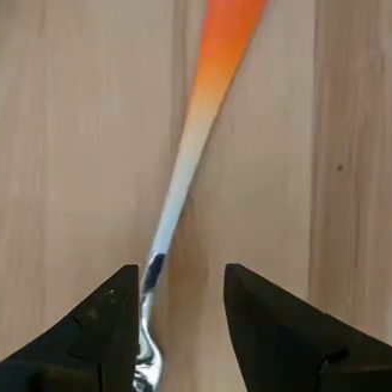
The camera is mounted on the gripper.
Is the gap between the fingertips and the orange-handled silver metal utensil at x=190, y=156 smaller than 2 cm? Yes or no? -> No.
